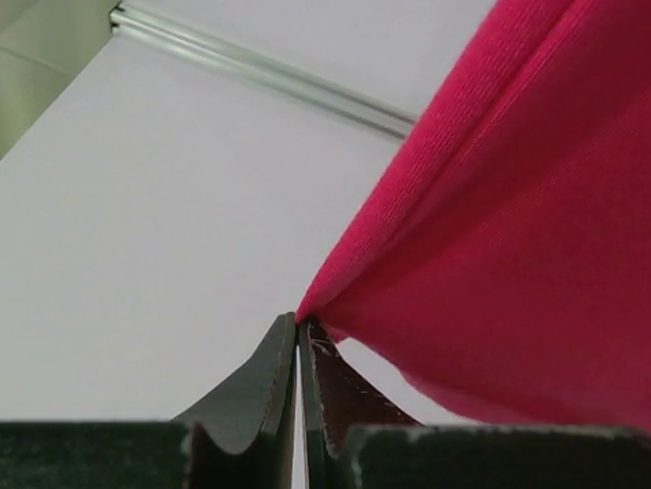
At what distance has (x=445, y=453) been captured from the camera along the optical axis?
1.27 inches

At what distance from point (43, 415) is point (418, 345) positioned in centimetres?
36.1

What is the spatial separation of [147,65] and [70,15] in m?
0.230

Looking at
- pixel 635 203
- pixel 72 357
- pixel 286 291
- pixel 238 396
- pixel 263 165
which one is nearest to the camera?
pixel 238 396

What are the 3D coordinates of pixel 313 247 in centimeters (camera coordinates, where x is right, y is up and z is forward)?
(-1.2, -0.4, 54.8)

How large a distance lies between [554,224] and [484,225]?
0.059 ft

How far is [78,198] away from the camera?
1.670ft

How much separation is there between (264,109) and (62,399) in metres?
0.383

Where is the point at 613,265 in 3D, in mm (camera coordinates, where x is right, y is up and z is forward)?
(76, -6, 145)

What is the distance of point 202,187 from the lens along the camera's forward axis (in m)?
0.553

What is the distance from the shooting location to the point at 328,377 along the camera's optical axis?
0.094 meters

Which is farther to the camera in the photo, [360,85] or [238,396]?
[360,85]

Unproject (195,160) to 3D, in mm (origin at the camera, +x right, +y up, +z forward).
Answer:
(-138, 89, 569)

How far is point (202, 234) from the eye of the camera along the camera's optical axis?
20.61 inches

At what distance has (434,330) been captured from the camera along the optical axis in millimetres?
155

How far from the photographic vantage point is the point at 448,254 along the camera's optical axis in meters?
0.141

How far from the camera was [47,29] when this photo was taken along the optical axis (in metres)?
0.785

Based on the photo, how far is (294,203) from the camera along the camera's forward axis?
57.2cm

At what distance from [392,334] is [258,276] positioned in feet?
1.214

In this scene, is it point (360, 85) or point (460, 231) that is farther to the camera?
point (360, 85)

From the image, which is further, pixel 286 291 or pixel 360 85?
pixel 360 85

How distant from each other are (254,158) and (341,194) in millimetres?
102

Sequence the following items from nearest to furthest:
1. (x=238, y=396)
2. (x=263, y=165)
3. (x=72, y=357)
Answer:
(x=238, y=396) < (x=72, y=357) < (x=263, y=165)
